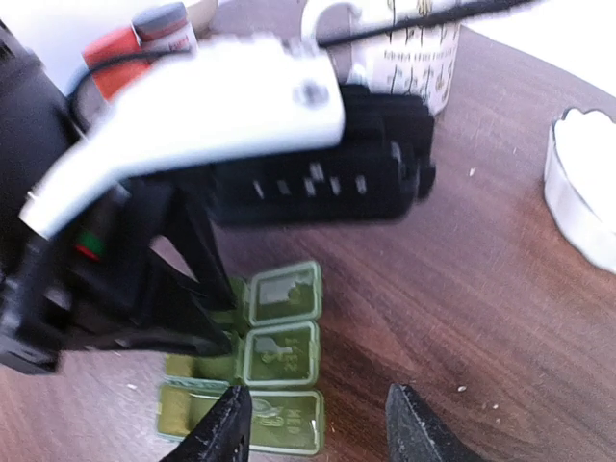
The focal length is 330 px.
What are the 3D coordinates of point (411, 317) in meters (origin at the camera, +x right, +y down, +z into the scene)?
(0.053, 0.047, 0.166)

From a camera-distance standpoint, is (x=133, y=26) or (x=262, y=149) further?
(x=133, y=26)

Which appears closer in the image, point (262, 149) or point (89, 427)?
point (262, 149)

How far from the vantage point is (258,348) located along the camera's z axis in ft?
0.47

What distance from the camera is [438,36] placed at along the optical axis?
18.9 centimetres

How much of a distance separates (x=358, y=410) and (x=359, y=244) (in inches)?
3.75

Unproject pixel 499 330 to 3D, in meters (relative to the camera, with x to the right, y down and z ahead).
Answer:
(0.102, 0.056, 0.154)

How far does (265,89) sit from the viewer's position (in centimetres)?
6.4

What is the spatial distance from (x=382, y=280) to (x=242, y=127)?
0.14m

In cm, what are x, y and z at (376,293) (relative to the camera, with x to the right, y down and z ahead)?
(3.5, 3.5, 17.6)

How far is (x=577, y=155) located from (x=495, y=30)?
0.32 meters

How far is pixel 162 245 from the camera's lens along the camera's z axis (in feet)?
0.68

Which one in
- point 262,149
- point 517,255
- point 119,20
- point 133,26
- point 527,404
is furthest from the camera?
point 119,20

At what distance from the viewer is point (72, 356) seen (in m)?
0.17

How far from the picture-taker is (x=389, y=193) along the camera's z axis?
0.07 meters

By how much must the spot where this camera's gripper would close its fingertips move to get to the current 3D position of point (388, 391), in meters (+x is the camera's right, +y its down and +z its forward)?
(0.036, 0.026, 0.053)

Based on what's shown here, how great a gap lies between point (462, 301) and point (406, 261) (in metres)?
0.04

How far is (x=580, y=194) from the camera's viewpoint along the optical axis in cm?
14.6

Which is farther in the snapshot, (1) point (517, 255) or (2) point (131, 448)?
(1) point (517, 255)

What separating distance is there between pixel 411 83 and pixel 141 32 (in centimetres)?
23.4

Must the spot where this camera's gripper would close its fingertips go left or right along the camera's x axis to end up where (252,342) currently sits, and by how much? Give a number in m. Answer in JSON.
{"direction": "left", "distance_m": 0.030}

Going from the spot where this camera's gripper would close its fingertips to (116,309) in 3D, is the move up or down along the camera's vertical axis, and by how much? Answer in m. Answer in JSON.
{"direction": "up", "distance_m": 0.035}

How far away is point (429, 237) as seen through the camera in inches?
7.57

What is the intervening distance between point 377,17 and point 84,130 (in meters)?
0.19

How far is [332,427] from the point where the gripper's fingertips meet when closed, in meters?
0.06

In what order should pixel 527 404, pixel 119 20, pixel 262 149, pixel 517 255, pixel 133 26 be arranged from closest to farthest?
pixel 262 149
pixel 527 404
pixel 517 255
pixel 133 26
pixel 119 20

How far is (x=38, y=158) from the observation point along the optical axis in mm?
62
